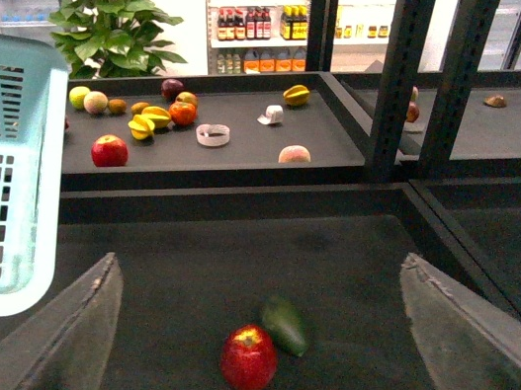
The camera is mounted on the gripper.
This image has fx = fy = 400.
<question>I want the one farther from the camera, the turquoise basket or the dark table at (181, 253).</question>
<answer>The dark table.</answer>
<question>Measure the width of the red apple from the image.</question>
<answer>Roughly 7.5 cm.</answer>
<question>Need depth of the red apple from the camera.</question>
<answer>Roughly 49.5 cm.</answer>
